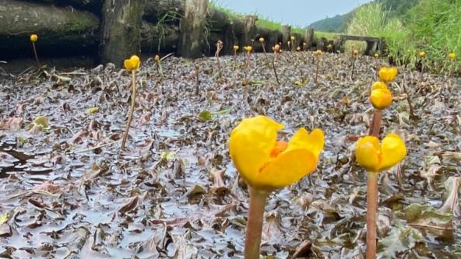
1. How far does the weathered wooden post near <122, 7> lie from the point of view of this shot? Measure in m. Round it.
approx. 1.80 m
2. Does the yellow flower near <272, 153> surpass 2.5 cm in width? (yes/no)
yes
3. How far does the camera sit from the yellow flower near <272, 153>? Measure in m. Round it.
approx. 0.27 m
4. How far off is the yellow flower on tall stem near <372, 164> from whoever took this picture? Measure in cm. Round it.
approx. 33 cm
